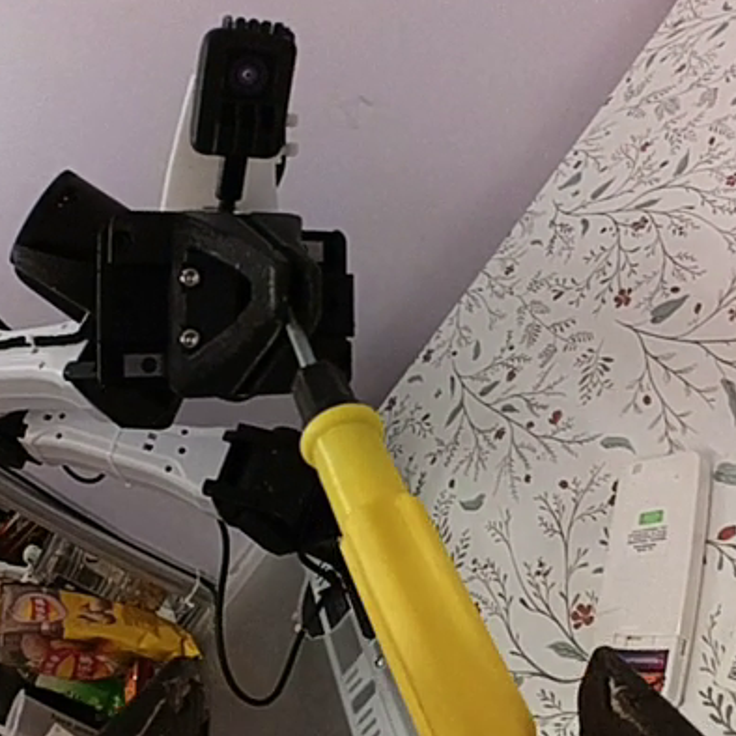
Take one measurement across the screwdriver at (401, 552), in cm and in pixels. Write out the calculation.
True span ≈ 1.7 cm
Edges: (354, 577), (437, 535)
Apparent span = √((437 - 354)² + (577 - 535)²) = 93 px
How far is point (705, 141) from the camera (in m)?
0.465
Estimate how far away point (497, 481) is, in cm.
46.2
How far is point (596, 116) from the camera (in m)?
0.644
